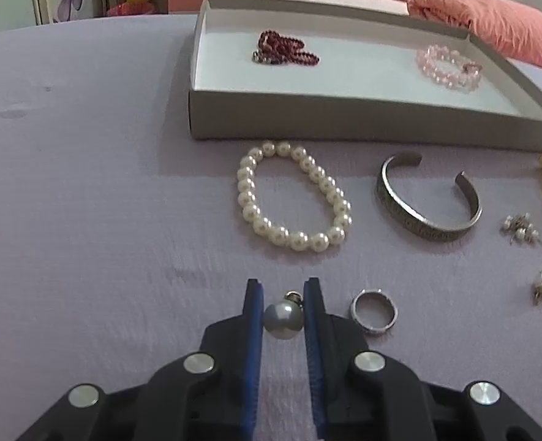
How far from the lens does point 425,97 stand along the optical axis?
0.299m

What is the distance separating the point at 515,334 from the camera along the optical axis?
155mm

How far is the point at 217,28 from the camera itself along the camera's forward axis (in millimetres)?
344

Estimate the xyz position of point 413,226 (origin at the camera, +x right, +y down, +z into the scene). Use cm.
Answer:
(7.7, 0.4, 19.4)

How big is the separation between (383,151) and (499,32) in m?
1.180

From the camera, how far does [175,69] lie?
28.8cm

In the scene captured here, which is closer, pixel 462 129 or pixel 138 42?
pixel 462 129

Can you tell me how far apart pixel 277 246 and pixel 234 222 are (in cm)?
2.5

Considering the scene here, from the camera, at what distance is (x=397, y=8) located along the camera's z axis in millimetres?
1448

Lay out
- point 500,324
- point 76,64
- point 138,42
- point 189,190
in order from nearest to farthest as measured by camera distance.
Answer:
point 500,324
point 189,190
point 76,64
point 138,42

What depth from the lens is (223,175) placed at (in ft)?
0.687

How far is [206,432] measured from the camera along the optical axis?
63 millimetres

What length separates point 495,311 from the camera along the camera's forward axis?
0.164 meters

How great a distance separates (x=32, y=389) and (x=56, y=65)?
28.9 centimetres

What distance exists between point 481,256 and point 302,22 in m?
0.301

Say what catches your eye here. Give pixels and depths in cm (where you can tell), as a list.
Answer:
- silver cuff (429,201): 21.2 cm
- pink bead bracelet (447,72)
- ring (374,311)
- pearl pendant (282,319): 11.6 cm
- grey tray (346,118): 22.5 cm
- pearl bracelet (291,198)

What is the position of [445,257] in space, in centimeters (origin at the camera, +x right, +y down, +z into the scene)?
(9.3, 2.1, 18.5)

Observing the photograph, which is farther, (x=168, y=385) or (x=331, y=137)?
(x=331, y=137)
